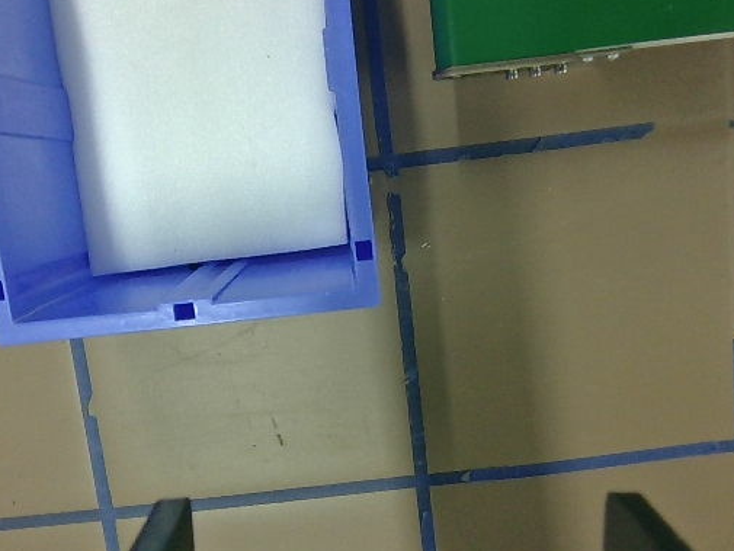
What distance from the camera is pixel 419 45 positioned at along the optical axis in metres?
0.45

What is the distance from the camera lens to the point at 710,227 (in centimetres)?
47.1

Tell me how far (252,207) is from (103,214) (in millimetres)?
95

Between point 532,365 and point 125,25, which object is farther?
point 532,365

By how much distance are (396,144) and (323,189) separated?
0.07 m

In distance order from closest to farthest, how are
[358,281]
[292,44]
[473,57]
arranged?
[358,281], [473,57], [292,44]

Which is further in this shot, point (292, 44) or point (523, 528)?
point (523, 528)

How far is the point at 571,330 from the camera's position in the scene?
0.48 metres

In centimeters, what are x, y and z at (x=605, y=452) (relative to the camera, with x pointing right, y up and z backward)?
(17.3, -12.9, -49.7)

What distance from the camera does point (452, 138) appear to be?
45.7 centimetres

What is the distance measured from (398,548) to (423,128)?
0.31 m

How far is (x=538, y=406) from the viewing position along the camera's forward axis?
0.49 m

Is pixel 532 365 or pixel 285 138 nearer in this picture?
pixel 285 138

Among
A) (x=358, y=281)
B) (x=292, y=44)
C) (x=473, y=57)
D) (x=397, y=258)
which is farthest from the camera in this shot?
(x=397, y=258)

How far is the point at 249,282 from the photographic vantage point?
37.9 cm

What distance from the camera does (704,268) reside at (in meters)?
0.48

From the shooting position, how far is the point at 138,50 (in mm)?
411

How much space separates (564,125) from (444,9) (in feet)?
0.42

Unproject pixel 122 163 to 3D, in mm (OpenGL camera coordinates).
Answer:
(-155, 71, -420)

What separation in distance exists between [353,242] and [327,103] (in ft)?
0.42

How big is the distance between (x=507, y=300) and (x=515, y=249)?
0.04 metres

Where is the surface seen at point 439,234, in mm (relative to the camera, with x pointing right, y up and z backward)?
(50, 28, -468)

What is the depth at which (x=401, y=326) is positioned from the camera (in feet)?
1.57
